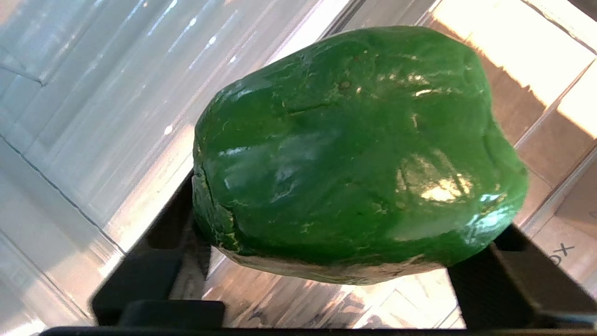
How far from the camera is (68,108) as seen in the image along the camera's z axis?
0.884ft

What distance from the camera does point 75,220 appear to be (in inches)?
9.94

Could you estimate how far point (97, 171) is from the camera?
0.261 m

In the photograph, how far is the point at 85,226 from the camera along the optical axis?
0.827ft

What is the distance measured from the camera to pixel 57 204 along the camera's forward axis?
253mm

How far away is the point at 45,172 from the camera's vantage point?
26.4 cm
